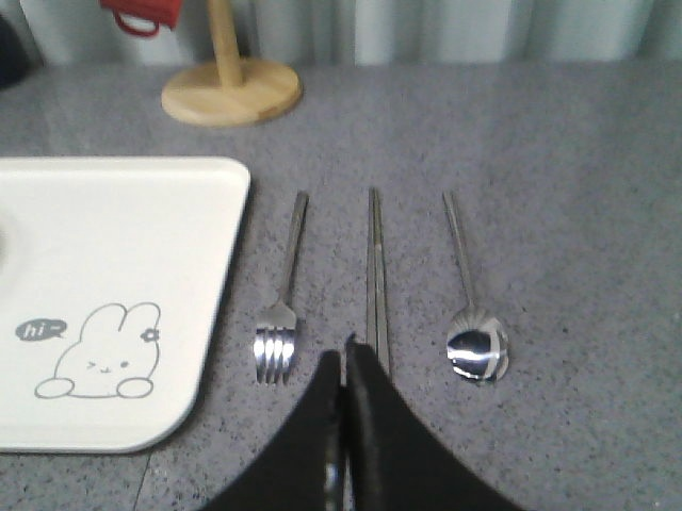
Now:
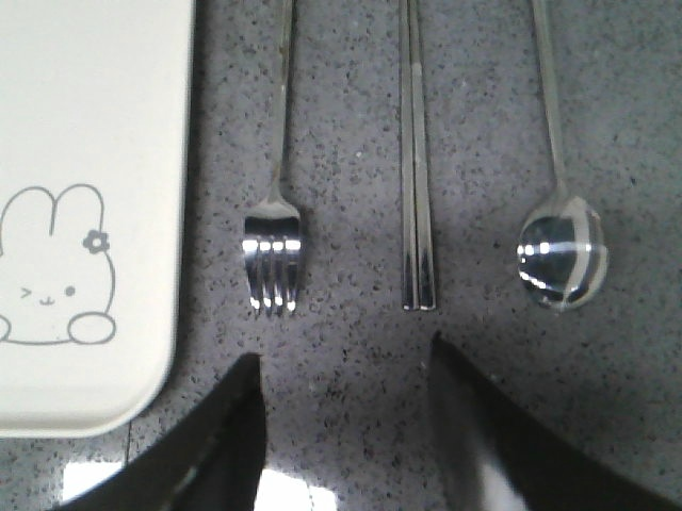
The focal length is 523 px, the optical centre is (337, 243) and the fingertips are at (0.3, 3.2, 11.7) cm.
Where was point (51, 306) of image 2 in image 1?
[108, 373]
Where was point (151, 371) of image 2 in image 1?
[174, 414]
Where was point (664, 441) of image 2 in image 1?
[567, 472]
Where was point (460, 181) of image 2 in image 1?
[407, 307]
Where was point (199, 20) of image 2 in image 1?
[243, 223]
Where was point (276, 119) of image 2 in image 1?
[285, 271]
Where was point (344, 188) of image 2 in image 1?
[328, 309]
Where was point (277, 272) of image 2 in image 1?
[277, 349]
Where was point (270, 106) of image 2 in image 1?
[282, 265]
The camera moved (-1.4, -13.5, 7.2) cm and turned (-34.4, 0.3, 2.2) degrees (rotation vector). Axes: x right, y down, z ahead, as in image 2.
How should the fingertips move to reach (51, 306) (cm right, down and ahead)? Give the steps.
Same point in image 1: (108, 373)
Lens distortion: small
With the camera's turn undone = (108, 373) rotated by (34.4, -0.3, -2.2) degrees = (97, 58)
Shift in y = 58 - 306 = -248 px
Pixels from centre = 58 - 243 = -185 px
Depth = (focal length · move down - pixels from centre · move ahead) / shift = (523 · (-13.5) - (-185) · 7.2) / (-248) = (-7060.5 - (-1332)) / (-248) = -5728.5 / (-248) = 23.1 cm
Right of the camera ≈ -12.5 cm
Down from the camera ≈ 2.7 cm
Offset = (right, down, depth) - fingertips = (-12.5, 2.7, 23.1) - (0.3, 3.2, 11.7) = (-12.8, -0.5, 11.4) cm
Would the fingertips close on that exact spot? no
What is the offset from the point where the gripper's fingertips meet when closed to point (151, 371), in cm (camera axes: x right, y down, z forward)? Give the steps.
Same point in image 1: (174, 414)
Lens distortion: small
With the camera's turn undone = (174, 414) rotated by (34.4, -0.3, -2.2) degrees = (174, 96)
Shift in y = 96 - 371 = -275 px
Pixels from centre = 96 - 243 = -147 px
Depth = (focal length · move down - pixels from centre · move ahead) / shift = (523 · (-13.5) - (-147) · 7.2) / (-275) = (-7060.5 - (-1058.4)) / (-275) = -6002.1 / (-275) = 21.8 cm
Right of the camera = (x - centre x) · depth / focal length = (151 - 337) · 21.8 / 523 = -7.8 cm
Down from the camera = (y - centre y) · depth / focal length = (371 - 243) · 21.8 / 523 = 5.3 cm
Offset = (right, down, depth) - fingertips = (-7.8, 5.3, 21.8) - (0.3, 3.2, 11.7) = (-8.1, 2.1, 10.1) cm
Would the fingertips close on that exact spot? no
